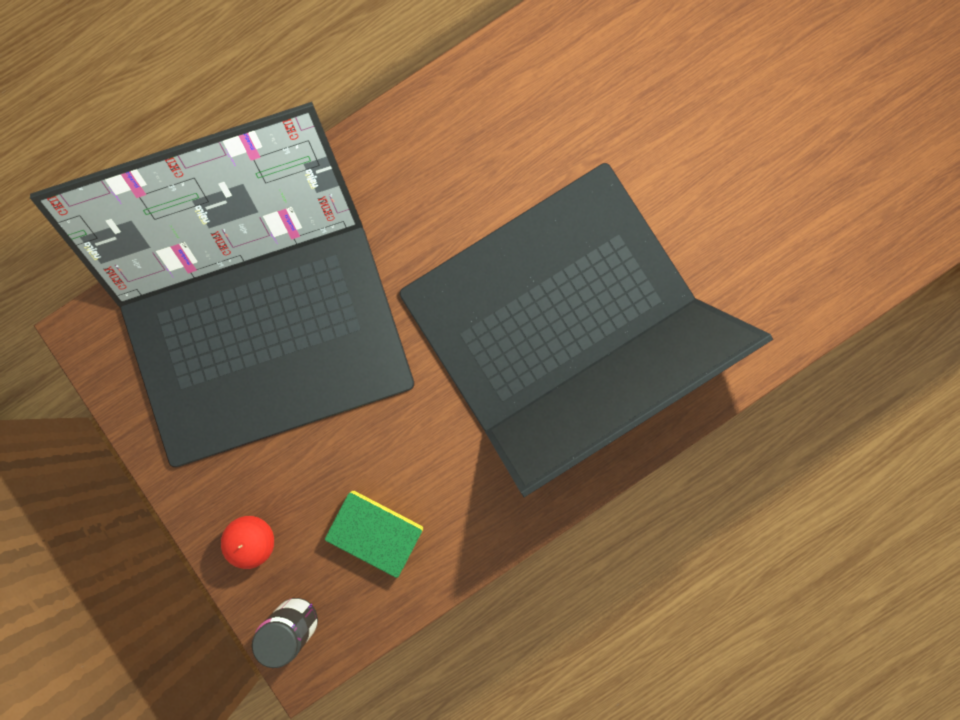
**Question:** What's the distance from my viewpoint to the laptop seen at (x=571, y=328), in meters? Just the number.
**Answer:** 1.28

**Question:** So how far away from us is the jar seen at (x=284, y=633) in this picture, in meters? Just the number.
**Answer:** 1.13

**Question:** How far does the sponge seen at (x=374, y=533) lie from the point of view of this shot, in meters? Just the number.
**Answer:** 1.25

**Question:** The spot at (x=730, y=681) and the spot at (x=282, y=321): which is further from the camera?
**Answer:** spot at (x=730, y=681)

